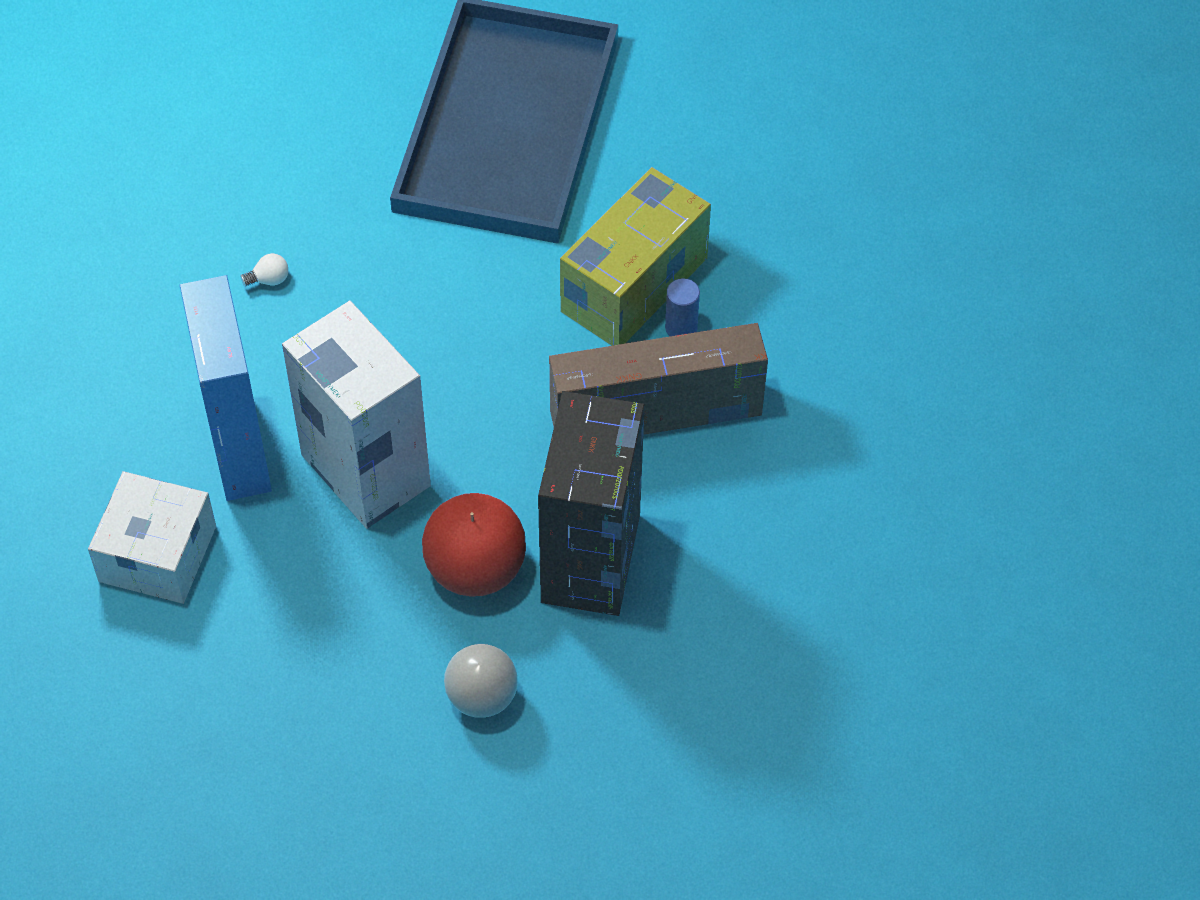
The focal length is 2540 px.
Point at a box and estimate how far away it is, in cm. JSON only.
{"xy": [358, 413], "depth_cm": 192.6}
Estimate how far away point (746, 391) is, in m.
2.086
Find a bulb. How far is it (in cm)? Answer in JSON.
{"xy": [267, 271], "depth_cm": 216.9}
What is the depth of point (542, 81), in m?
2.309
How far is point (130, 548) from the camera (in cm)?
198.9
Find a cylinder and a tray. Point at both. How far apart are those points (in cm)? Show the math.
Cylinder: at (682, 307), depth ≈ 212.0 cm
Tray: at (506, 120), depth ≈ 228.5 cm
Gap across the image ≈ 23.4 cm
Depth gap = 228.5 - 212.0 = 16.5 cm
Distance = √(gap across the image² + depth gap²) = √(23.4² + 16.5²) = 28.6 cm
